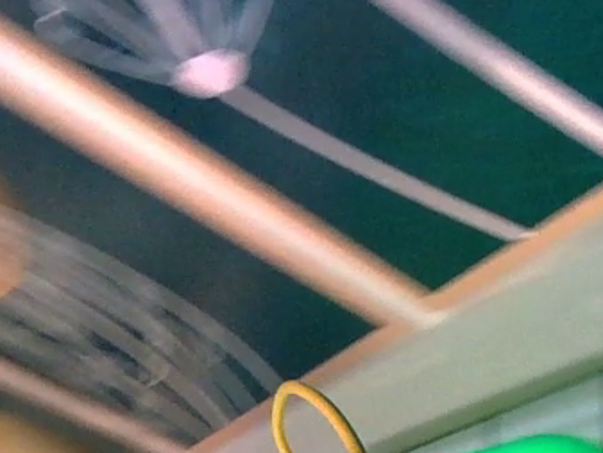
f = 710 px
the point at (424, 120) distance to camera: 306 mm
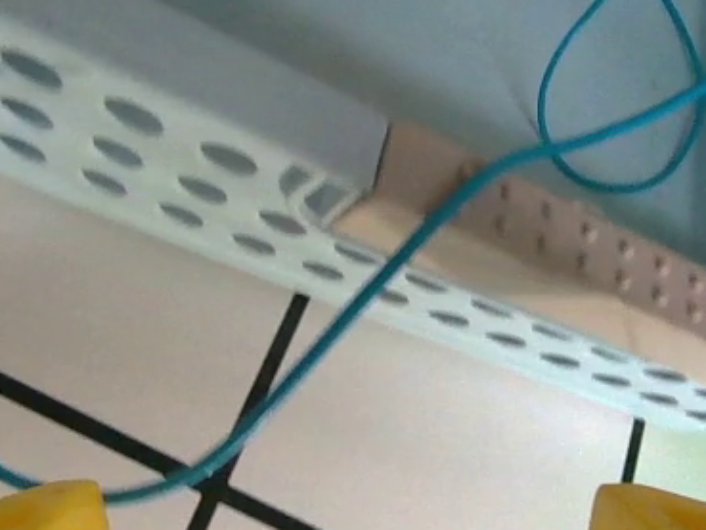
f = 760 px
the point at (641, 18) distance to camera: 240 mm
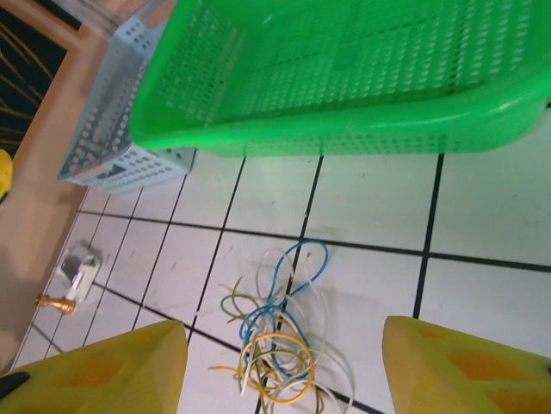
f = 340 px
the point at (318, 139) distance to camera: 235 mm
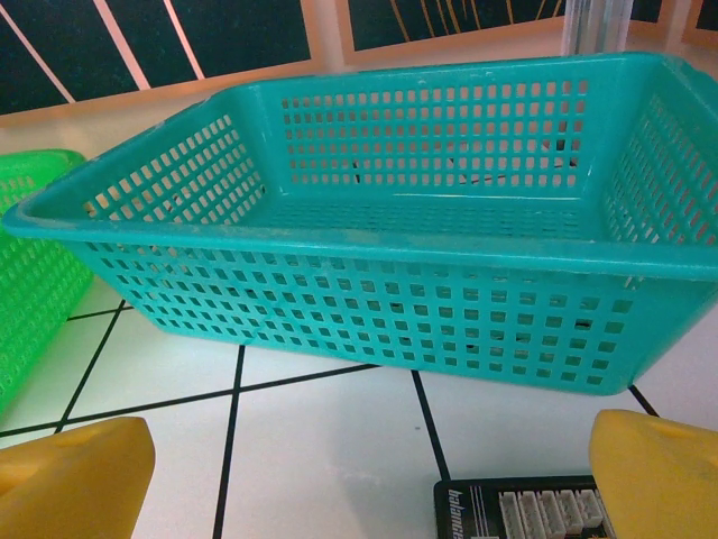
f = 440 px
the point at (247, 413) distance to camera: 235 mm
